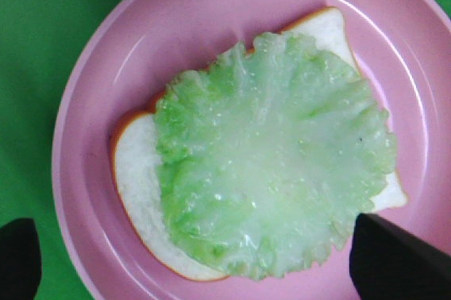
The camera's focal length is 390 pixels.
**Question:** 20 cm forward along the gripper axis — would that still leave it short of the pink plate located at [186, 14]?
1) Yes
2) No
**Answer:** 2

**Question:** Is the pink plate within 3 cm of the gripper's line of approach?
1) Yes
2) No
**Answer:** 2

